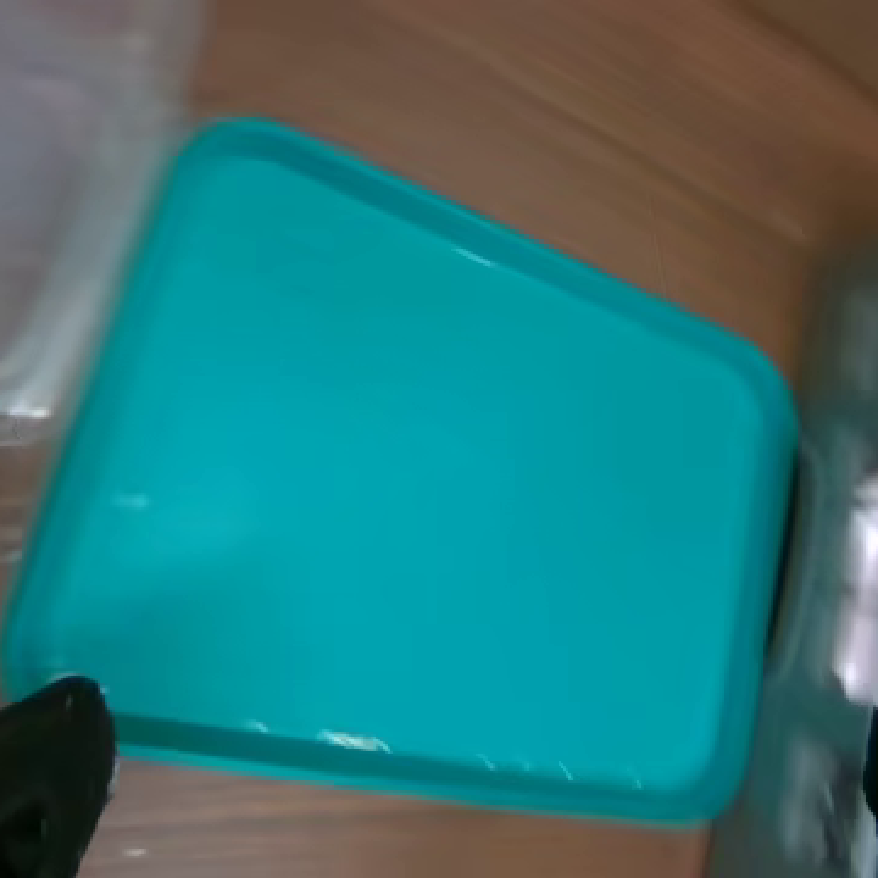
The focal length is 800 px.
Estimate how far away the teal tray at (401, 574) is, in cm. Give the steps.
Actual size ≈ 31.2 cm
Opposite edges: (339, 783), (540, 243)
Size in the image = √((540 - 339)² + (783 - 243)²) = 576 px
Depth = focal length · actual size / size in the image = 800 · 31.2 / 576 = 43.3 cm
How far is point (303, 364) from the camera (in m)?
0.40
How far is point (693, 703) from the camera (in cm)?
50.1
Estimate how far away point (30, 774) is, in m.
0.08
